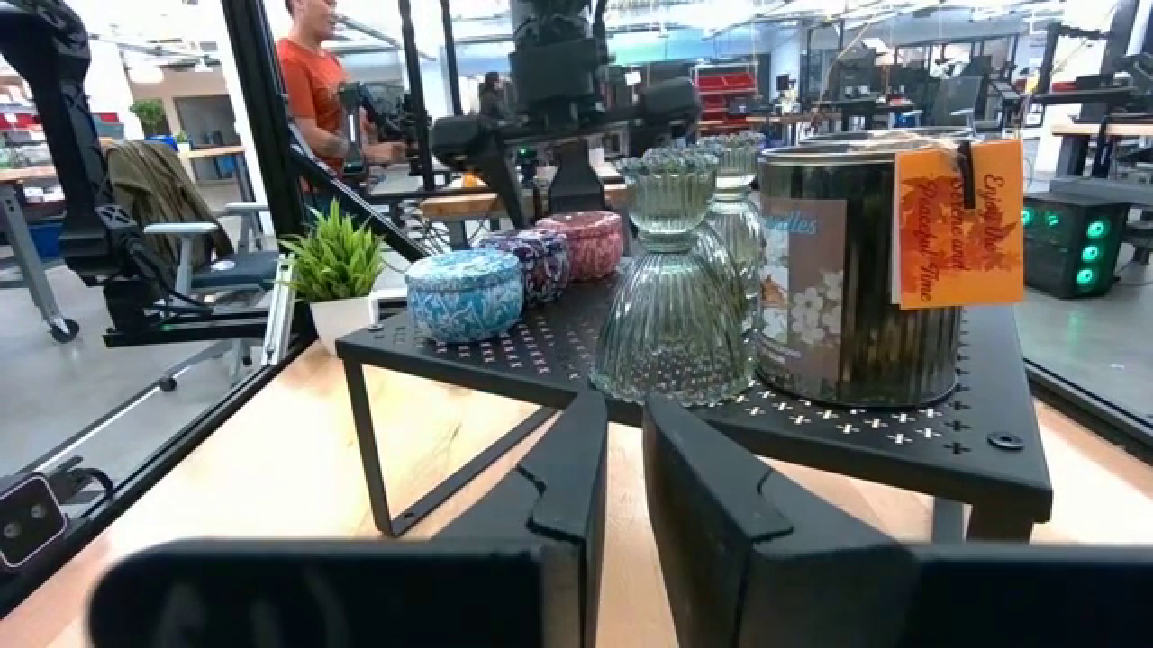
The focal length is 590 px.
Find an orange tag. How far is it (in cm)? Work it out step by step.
Pixel: (959, 251)
Edge pixels: (957, 157), (957, 305)
Span in the image = 305 − 157 = 148 px
Actual span ≈ 4.6 cm
Distance = focal length × actual span ÷ span in the image = 590 × 4.6 ÷ 148 = 18.3 cm
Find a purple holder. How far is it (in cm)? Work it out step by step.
Pixel: (537, 245)
Edge pixels: (513, 231), (562, 290)
Span in the image = √((562 − 513)² + (290 − 231)²) = 77 px
Actual span ≈ 4.8 cm
Distance = focal length × actual span ÷ span in the image = 590 × 4.8 ÷ 77 = 36.8 cm
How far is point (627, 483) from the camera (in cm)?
42.3
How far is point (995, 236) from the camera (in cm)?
17.9
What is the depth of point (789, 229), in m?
0.206
